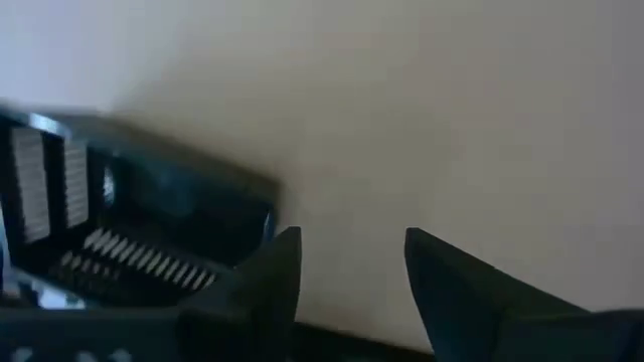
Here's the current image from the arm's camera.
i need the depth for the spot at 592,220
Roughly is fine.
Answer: About 8 inches.
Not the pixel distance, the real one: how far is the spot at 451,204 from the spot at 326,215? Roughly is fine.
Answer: About 3 inches.
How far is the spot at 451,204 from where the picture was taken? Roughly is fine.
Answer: About 8 inches.
